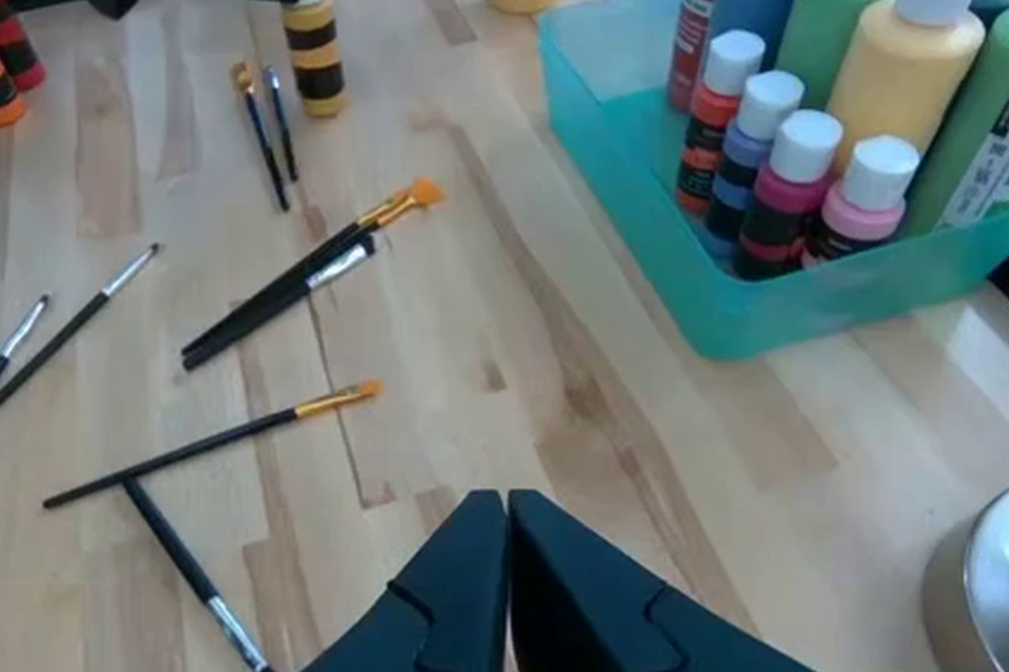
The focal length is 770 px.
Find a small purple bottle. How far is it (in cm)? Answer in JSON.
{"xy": [775, 91], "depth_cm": 36.2}
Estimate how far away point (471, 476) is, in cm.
36.4
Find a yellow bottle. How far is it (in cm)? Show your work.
Pixel: (917, 36)
Edges: (851, 46), (953, 97)
Apparent size = √((953 - 851)² + (97 - 46)²) = 114 px
Real size ≈ 4.8 cm
Distance from the camera = focal length · real size / apparent size = 770 · 4.8 / 114 = 32.4 cm
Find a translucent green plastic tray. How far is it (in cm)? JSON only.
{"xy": [606, 36], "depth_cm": 49.1}
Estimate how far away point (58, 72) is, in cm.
59.9
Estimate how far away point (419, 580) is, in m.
0.076
